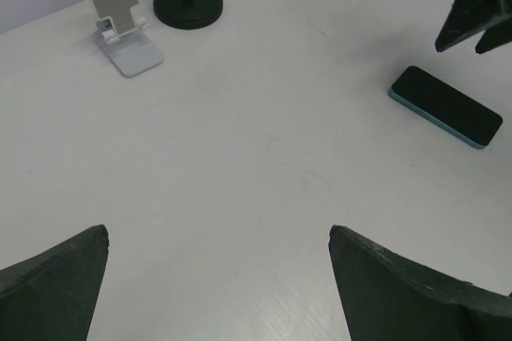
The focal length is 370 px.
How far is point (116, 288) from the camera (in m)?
0.379
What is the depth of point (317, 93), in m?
0.519
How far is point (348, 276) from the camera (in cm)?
12.7
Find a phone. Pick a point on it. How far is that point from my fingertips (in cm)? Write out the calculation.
Where the fingertips would meet: at (218, 234), depth ~ 14.9 cm
Phone: at (423, 93), depth ~ 51.5 cm
Forward = object depth - fingertip depth = 51.5 - 14.9 = 36.6 cm
Right of the fingertips ~ 28.2 cm
Down from the fingertips ~ -15.5 cm
Straight-line distance = sqrt(forward**2 + right**2 + down**2) = sqrt(36.6**2 + 28.2**2 + (-15.5)**2) = 48.7 cm
